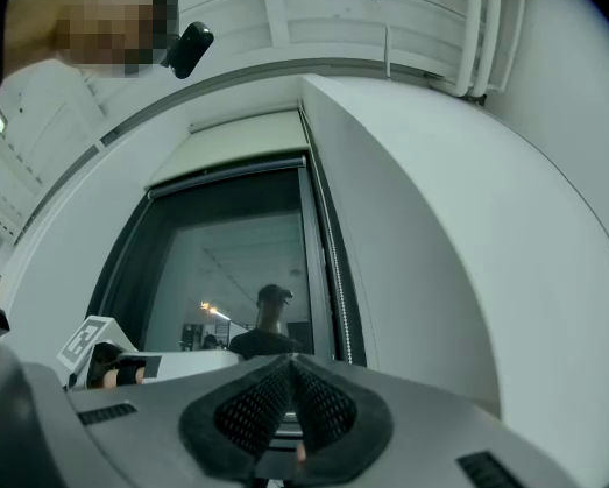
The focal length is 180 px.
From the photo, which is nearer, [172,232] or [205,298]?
[205,298]

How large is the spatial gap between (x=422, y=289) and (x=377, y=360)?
0.484ft

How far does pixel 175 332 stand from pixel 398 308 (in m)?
0.48

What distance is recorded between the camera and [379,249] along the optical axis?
0.20 metres

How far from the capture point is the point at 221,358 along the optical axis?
0.356 feet

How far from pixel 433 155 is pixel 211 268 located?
50.1cm

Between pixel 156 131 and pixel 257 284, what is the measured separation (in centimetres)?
103.9

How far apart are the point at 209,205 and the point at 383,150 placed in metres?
0.61

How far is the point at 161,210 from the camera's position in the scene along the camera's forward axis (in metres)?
0.62

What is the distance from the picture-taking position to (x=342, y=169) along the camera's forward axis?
33.1 cm

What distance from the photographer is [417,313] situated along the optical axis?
4.90 inches

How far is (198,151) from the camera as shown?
0.75 meters

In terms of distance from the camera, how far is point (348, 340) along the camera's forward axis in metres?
0.26

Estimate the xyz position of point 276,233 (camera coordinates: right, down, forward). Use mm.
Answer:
(-78, -30, 492)

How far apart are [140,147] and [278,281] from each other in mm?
938

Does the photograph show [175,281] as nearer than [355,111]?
No

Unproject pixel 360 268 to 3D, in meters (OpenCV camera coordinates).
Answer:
(0.092, 0.039, 0.281)

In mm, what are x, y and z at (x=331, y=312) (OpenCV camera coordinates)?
(54, 133, 326)

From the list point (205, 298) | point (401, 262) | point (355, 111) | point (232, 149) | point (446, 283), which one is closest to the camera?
point (446, 283)

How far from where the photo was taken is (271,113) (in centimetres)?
100.8

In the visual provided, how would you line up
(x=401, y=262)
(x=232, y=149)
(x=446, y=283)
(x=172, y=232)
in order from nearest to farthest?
(x=446, y=283), (x=401, y=262), (x=172, y=232), (x=232, y=149)

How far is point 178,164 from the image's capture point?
0.69 meters

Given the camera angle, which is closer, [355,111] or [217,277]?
[355,111]
